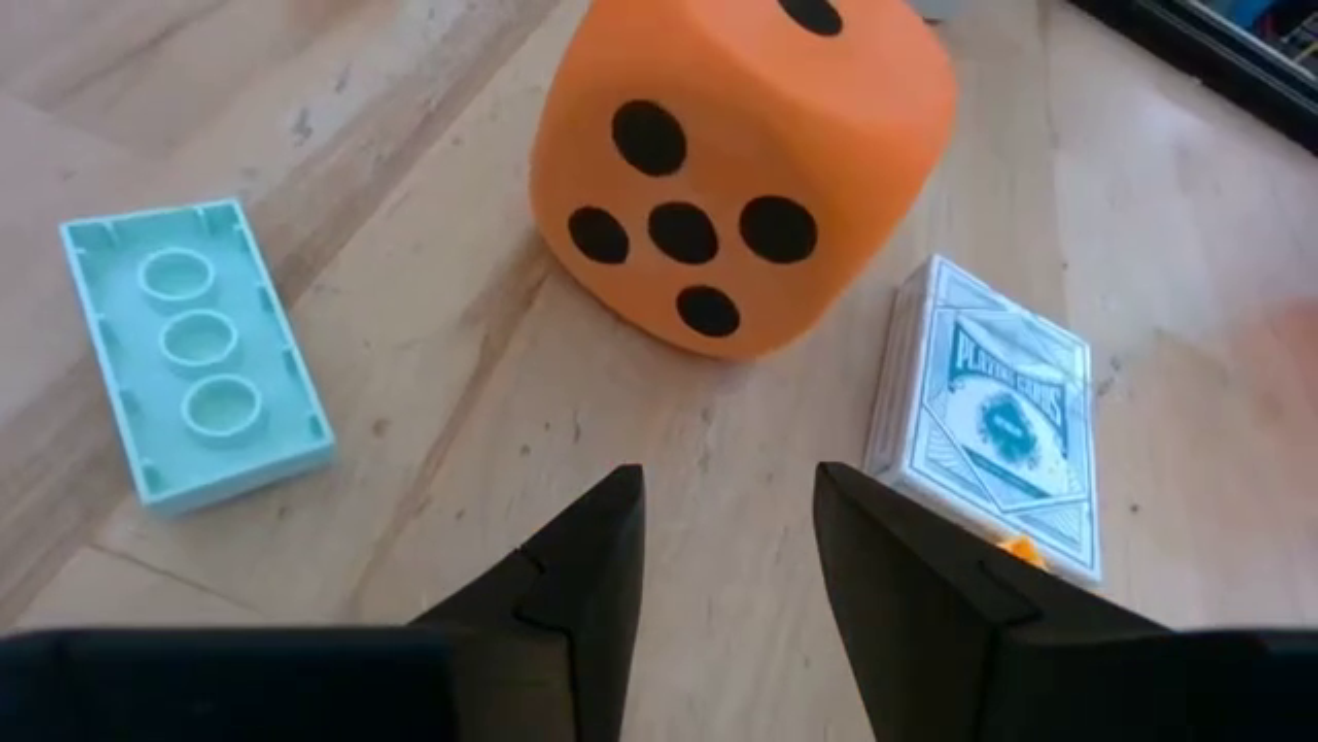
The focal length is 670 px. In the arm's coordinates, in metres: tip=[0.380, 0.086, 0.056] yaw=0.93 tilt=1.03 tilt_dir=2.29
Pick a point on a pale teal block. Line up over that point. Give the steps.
Pale teal block: pixel (221, 421)
Spot straight below the gripper: (629, 589)
Offset right in the picture ~ -0.086 m
Offset up in the picture ~ 0.017 m
Picture right, in the arm's axes = (cos(yaw), sin(yaw)) = (cos(0.93), sin(0.93)) = (0.598, 0.802)
Picture up, in the arm's axes = (-sin(yaw), cos(yaw)) = (-0.802, 0.598)
Move = offset right * picture right + offset up * picture up = -0.086 * (0.598, 0.802) + 0.017 * (-0.802, 0.598) = (-0.065, -0.059) m
Goal = tip + move = (0.380, 0.086) + (-0.065, -0.059) = (0.315, 0.027) m
Length of the move = sqrt((-0.065)**2 + (-0.059)**2) = 0.088 m
Lined up before moving (within 0.02 m)? 0.088 >= 0.02, so no
